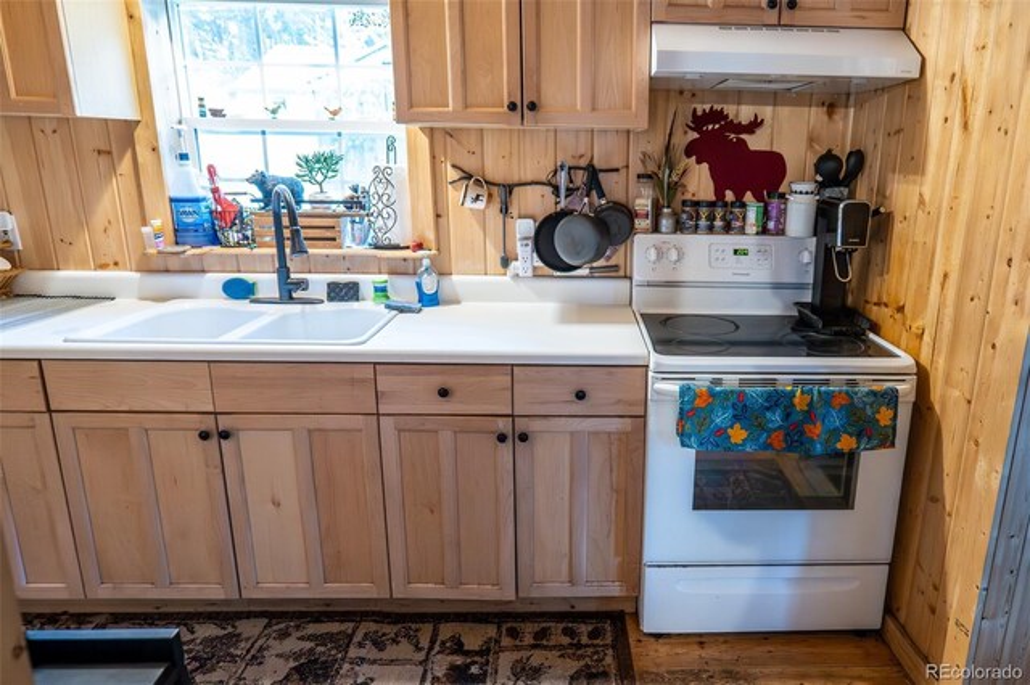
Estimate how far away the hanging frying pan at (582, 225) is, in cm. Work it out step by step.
Opposite edges: (587, 166), (605, 256)
True size ~ 29.7 cm
Apparent size = sqrt((605 - 587)**2 + (256 - 166)**2) = 92 px
Focal length ~ 660 px
Distance = focal length * true size / apparent size = 660 * 29.7 / 92 = 213.1 cm
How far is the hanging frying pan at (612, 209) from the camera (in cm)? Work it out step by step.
Opposite edges: (593, 170), (627, 241)
True size ~ 25.9 cm
Apparent size = sqrt((627 - 593)**2 + (241 - 170)**2) = 79 px
Distance = focal length * true size / apparent size = 660 * 25.9 / 79 = 216.4 cm
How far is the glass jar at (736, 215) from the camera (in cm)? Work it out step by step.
Opposite edges: (738, 200), (735, 234)
True size ~ 11.4 cm
Apparent size = sqrt((738 - 735)**2 + (234 - 200)**2) = 34 px
Distance = focal length * true size / apparent size = 660 * 11.4 / 34 = 221.3 cm
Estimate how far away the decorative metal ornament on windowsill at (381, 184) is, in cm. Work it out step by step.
Opposite edges: (387, 136), (388, 246)
True size ~ 39.0 cm
Apparent size = sqrt((388 - 387)**2 + (246 - 136)**2) = 110 px
Distance = focal length * true size / apparent size = 660 * 39.0 / 110 = 234.0 cm
